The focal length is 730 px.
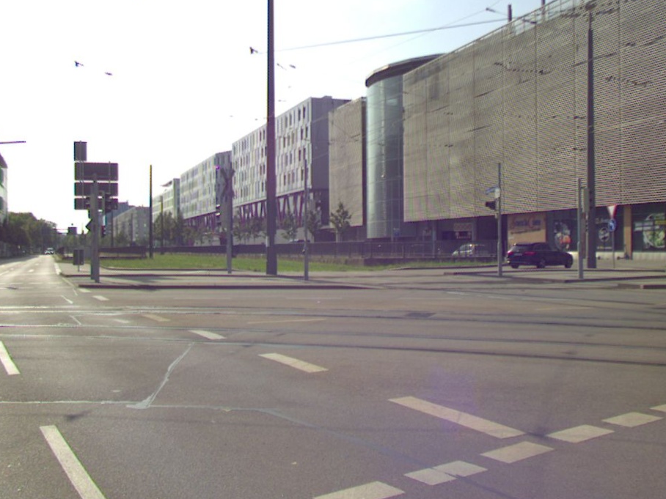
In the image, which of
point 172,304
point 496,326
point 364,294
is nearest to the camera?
point 496,326

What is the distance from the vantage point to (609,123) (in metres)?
63.1

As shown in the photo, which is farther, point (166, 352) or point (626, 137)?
point (626, 137)

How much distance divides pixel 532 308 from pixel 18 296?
13808 mm

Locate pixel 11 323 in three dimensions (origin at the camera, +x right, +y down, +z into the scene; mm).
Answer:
(-5929, 1325, 13058)

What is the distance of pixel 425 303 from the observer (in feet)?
56.6

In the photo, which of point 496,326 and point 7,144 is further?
point 7,144

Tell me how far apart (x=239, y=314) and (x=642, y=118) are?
175 feet

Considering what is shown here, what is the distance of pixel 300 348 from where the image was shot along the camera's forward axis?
9588 mm

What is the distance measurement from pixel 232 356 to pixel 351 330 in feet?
10.3

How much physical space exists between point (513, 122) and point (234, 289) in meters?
60.0

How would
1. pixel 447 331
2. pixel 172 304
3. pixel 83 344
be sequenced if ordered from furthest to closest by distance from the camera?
pixel 172 304 → pixel 447 331 → pixel 83 344

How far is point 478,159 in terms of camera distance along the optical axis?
3166 inches

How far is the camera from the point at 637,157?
59913 millimetres

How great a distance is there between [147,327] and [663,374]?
8040mm

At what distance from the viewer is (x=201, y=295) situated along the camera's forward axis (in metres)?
20.6

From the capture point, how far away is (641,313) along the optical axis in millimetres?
14360

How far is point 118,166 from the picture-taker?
33.5m

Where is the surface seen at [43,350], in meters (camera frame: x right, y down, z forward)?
(-3.83, 1.30, 9.39)

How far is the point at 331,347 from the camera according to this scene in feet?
32.0

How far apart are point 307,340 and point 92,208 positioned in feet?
62.9

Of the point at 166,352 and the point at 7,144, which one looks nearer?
the point at 166,352

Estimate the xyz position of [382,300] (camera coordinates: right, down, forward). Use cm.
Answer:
(124, 125, 1891)
